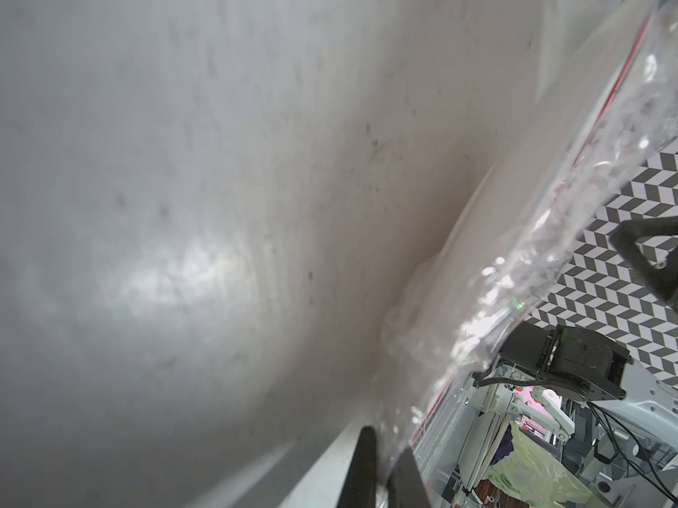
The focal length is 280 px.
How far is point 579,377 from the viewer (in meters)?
0.319

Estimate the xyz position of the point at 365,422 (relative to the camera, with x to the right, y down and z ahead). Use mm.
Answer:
(12, 70, 123)

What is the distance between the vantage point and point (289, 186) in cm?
4.4

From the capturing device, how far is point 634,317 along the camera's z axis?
511 mm

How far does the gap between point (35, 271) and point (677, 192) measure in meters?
0.645

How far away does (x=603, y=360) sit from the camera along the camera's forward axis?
31.9cm

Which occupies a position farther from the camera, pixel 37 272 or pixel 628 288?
pixel 628 288

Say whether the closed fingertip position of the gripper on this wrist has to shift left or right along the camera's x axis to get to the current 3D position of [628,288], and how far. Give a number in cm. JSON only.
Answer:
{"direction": "right", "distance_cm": 53.3}

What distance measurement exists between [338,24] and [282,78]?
0.012m

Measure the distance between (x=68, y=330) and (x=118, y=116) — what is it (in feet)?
0.079

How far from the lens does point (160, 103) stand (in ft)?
0.111

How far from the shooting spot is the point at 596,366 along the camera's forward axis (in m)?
0.317

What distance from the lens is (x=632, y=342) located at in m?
0.528

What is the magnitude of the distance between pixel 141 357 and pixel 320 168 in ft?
0.120

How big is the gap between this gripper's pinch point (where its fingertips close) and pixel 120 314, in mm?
80

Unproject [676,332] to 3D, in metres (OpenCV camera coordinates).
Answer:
(0.611, 0.132, 0.477)

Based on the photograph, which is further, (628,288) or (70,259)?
(628,288)

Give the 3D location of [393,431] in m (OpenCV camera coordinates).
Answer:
(0.015, 0.045, 0.075)

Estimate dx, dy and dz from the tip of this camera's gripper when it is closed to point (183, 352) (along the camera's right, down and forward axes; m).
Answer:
(-0.028, -0.039, -0.050)

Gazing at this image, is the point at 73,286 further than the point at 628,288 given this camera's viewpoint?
No

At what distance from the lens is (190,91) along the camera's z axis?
3.5cm

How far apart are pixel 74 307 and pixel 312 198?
33 millimetres

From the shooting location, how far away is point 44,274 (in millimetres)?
33
